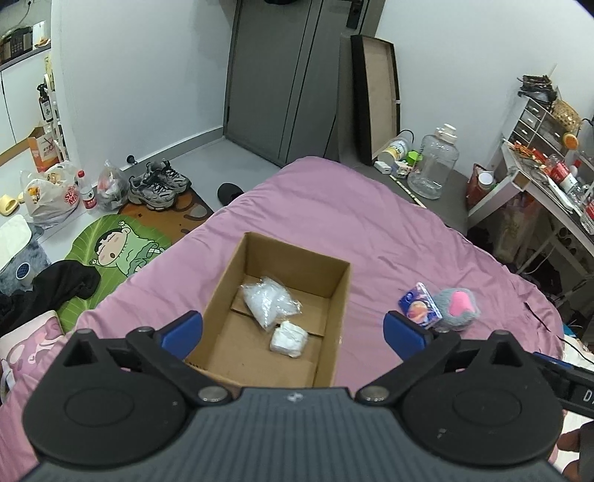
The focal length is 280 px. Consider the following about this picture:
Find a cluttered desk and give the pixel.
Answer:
(538,178)

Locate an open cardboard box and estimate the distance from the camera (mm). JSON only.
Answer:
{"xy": [219, 297], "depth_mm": 321}

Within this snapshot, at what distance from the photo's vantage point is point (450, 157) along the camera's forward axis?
25.84 inches

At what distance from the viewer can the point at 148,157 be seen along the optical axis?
122.6cm

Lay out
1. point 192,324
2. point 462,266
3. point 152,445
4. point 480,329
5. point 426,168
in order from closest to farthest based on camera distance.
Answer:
point 152,445, point 192,324, point 480,329, point 462,266, point 426,168

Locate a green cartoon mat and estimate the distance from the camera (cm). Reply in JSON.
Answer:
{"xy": [119, 248], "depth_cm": 93.0}

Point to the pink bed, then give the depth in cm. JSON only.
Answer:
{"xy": [353, 223], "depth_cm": 54.9}

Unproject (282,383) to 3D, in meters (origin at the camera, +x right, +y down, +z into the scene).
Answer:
(-0.015, 0.175, 0.324)

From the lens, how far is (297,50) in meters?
1.041

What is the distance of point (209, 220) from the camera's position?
506mm

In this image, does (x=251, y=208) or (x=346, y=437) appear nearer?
(x=346, y=437)

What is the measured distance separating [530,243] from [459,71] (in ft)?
2.235

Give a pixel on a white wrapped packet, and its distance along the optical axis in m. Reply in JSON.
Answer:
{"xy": [289, 338], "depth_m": 0.346}

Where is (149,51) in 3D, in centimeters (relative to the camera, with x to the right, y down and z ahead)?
(-64.1, -86.8, 86.8)

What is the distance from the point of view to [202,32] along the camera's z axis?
1.003 metres

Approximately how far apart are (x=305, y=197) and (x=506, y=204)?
759 millimetres

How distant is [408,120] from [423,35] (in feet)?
1.226

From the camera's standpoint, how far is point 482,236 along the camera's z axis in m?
0.940

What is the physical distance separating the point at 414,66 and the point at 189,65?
3.424 feet

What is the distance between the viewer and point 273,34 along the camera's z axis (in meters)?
1.044

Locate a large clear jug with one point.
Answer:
(433, 163)

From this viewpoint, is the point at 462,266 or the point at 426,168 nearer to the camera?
the point at 462,266

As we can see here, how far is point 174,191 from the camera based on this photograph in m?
1.108
